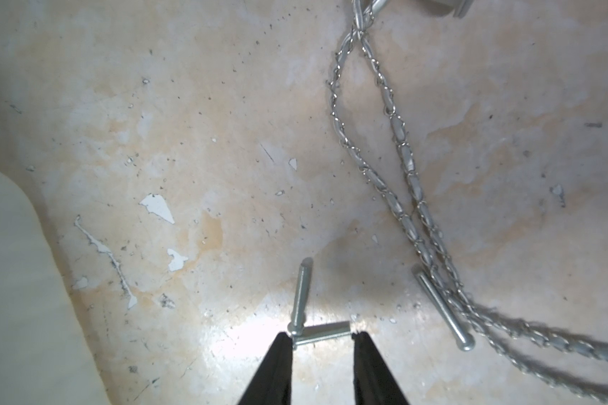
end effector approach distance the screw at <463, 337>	2 cm
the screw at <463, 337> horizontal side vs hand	right
